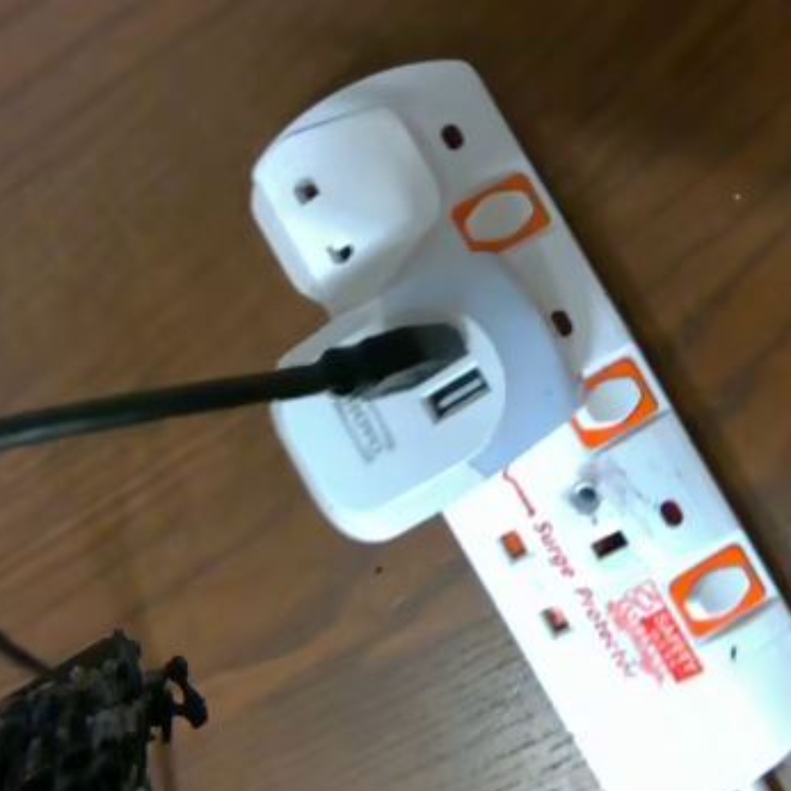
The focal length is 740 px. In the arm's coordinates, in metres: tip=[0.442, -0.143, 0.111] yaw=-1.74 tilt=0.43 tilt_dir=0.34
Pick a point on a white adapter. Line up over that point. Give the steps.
White adapter: at (382, 435)
Spot straight below the gripper: (578, 521)
Error right in the image: about -0.040 m
Error up in the image: about 0.025 m
Image right, in the arm's axes = (cos(yaw), sin(yaw)) = (cos(-1.74), sin(-1.74)) = (-0.168, -0.986)
Image up, in the arm's axes = (-sin(yaw), cos(yaw)) = (0.986, -0.168)
Move = error right * image right + error up * image up = -0.040 * (-0.168, -0.986) + 0.025 * (0.986, -0.168) = (0.031, 0.035) m
Goal = tip + move = (0.442, -0.143) + (0.031, 0.035) = (0.473, -0.108) m
Length of the move = sqrt(0.031^2 + 0.035^2) = 0.047 m
Lined up already (within 0.02 m)? 0.047 >= 0.02, so no
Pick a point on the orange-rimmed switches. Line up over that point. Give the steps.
Orange-rimmed switches: at (609, 405)
Spot straight below the gripper: (578, 521)
Error right in the image: about 0.007 m
Error up in the image: about 0.031 m
Image right, in the arm's axes = (cos(yaw), sin(yaw)) = (cos(-1.74), sin(-1.74)) = (-0.168, -0.986)
Image up, in the arm's axes = (-sin(yaw), cos(yaw)) = (0.986, -0.168)
Move = error right * image right + error up * image up = 0.007 * (-0.168, -0.986) + 0.031 * (0.986, -0.168) = (0.029, -0.012) m
Goal = tip + move = (0.442, -0.143) + (0.029, -0.012) = (0.471, -0.155) m
Length of the move = sqrt(0.029^2 + (-0.012)^2) = 0.031 m
Lined up already (within 0.02 m)? 0.031 >= 0.02, so no
